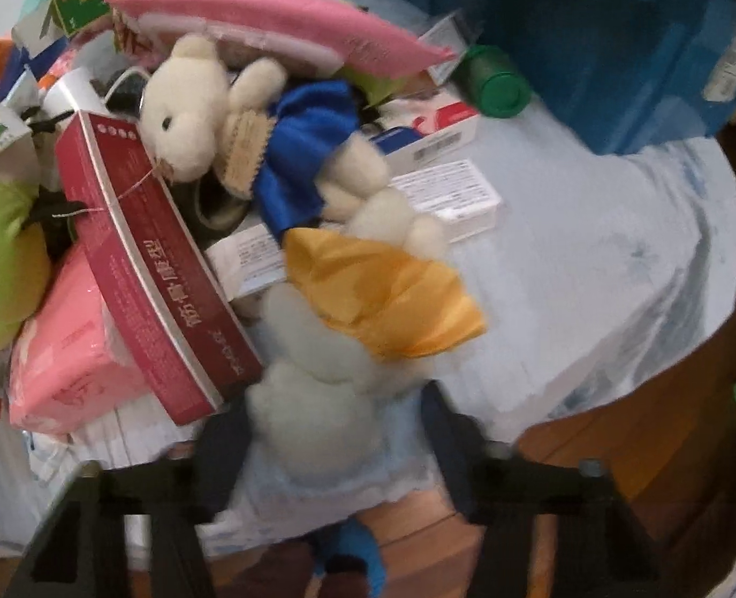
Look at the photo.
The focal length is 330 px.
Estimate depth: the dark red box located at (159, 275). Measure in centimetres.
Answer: 10.3 cm
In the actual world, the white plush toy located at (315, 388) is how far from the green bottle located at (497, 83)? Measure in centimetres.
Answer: 20.5 cm
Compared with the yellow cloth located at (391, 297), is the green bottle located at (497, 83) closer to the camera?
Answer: no
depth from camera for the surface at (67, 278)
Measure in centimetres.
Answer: 10.7 cm
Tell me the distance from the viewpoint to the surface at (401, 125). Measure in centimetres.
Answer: 16.4 cm
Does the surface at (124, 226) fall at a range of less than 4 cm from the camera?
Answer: no
